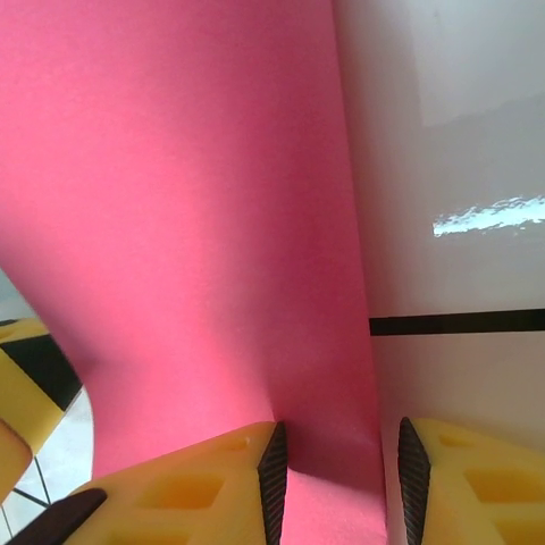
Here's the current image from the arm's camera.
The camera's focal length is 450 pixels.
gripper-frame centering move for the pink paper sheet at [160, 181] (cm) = 4.3 to the left, 4.6 up
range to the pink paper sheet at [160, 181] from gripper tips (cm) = 7.2
